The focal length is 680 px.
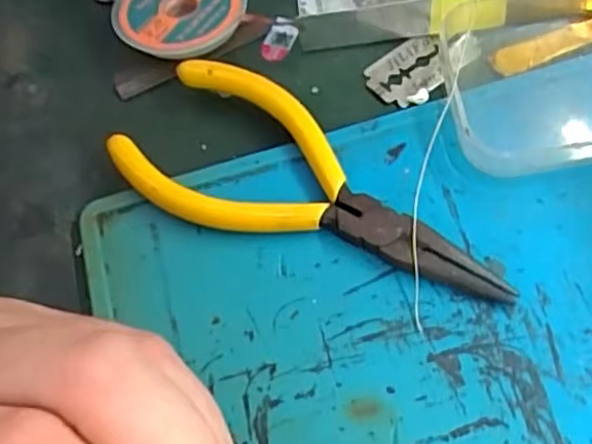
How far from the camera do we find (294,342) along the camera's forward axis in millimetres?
193

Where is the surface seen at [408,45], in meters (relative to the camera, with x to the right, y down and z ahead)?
(0.040, -0.062, 0.242)

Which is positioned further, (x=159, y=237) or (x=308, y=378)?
(x=159, y=237)

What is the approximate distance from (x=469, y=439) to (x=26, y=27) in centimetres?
21.7

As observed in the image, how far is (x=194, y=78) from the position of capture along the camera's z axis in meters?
0.24

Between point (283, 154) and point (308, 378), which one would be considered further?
point (283, 154)

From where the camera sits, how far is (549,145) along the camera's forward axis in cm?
21.3

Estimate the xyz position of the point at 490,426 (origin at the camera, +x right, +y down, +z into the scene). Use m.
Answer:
(0.051, 0.054, 0.172)

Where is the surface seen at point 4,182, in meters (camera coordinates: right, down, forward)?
(-0.093, -0.012, 0.240)

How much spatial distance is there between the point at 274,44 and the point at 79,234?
0.310 ft

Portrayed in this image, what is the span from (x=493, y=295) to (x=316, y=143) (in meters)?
0.07

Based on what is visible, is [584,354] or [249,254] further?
[249,254]

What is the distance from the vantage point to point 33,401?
0.431 feet

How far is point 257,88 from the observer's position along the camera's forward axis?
22.8cm

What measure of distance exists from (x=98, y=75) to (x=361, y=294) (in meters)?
0.13

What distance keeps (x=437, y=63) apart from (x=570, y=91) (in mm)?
47

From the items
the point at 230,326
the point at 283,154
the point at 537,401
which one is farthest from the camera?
the point at 283,154

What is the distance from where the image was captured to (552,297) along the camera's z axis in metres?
0.19

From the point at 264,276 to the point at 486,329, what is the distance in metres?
0.07

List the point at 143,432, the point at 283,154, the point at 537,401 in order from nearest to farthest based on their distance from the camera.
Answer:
1. the point at 143,432
2. the point at 537,401
3. the point at 283,154

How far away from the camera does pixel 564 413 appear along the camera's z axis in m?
0.17

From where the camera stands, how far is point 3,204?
0.24m

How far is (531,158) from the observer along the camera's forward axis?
8.29 inches
